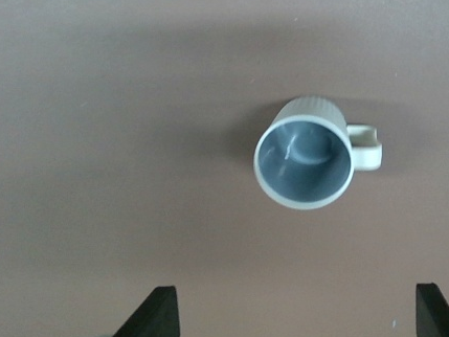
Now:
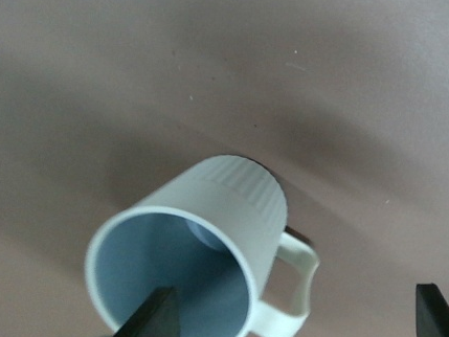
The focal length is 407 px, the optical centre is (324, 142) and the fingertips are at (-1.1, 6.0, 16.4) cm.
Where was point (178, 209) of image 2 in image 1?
[289, 117]
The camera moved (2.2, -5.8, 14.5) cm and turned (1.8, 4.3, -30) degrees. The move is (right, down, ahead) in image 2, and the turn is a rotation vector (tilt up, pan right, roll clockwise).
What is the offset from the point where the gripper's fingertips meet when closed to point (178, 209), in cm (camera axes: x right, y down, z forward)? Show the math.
Match in image 1: (289, 117)
Lens distortion: small
Corrected for the turn = (289, 117) rotated by (-1.8, -4.3, 30) degrees = (274, 107)
Disparity in y = 107 − 209 = -102 px
Pixels from centre = 107 − 142 = -35 px
Depth = (focal length × move down − pixels from centre × move ahead) ÷ disparity = (407 × (-5.8) − (-35) × 14.5) ÷ (-102) = (-2360.6 − (-507.5)) ÷ (-102) = -1853.1 ÷ (-102) = 18.2 cm
Right of the camera = (x − centre x) × depth ÷ focal length = (178 − 324) × 18.2 ÷ 407 = -6.5 cm
Down from the camera = (y − centre y) × depth ÷ focal length = (209 − 142) × 18.2 ÷ 407 = 3.0 cm
Offset = (right, down, depth) − fingertips = (-6.5, 3.0, 18.2) − (-1.1, 6.0, 16.4) = (-5.4, -3.0, 1.8) cm
Would the fingertips close on that exact spot? no
